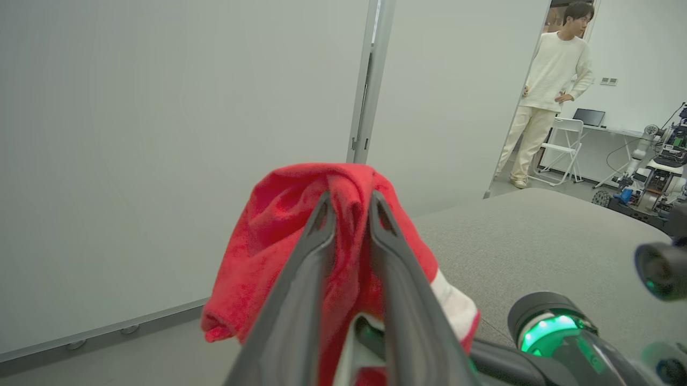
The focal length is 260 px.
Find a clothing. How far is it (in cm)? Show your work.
Position in the image: (533, 121)
Opposite edges: (512, 179), (538, 108)
Apparent size = √((538 − 512)² + (179 − 108)²) = 76 px
Physical size ≈ 72.4 cm
Distance = focal length × physical size ÷ apparent size = 260 × 72.4 ÷ 76 = 247.7 cm
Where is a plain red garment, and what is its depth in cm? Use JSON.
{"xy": [282, 201], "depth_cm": 11.2}
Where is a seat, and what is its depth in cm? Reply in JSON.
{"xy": [569, 126], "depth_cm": 257.8}
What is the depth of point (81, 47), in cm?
37.2
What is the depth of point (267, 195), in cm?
11.9
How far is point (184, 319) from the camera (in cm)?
65.9
